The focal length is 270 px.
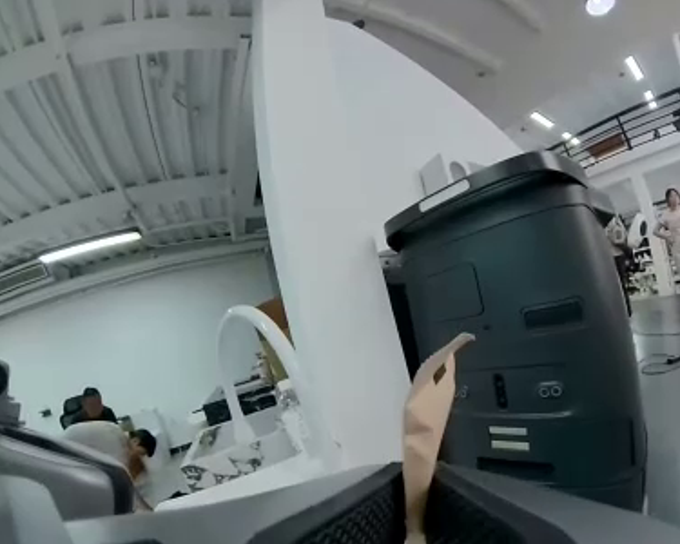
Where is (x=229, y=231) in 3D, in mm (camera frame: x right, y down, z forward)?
(-1506, -574, 3893)

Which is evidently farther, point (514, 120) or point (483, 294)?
point (514, 120)

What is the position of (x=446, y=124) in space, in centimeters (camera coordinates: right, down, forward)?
(88.3, -138.3, 231.4)

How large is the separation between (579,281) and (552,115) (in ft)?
19.814

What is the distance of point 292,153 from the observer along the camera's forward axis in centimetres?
74.6

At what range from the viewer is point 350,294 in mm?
691

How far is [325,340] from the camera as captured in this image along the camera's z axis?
2.093 feet

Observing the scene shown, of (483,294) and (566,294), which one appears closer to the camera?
(566,294)

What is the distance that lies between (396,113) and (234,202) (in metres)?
1.879

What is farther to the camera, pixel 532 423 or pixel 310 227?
pixel 310 227

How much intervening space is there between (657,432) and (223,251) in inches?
178.61

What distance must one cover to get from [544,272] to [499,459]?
1.529 feet

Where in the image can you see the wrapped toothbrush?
[423,457]

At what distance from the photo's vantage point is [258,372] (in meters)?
2.198

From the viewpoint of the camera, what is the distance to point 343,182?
773mm

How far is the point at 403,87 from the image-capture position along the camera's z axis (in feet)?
7.478

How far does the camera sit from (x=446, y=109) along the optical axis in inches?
94.89

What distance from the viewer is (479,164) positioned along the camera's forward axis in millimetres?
2251
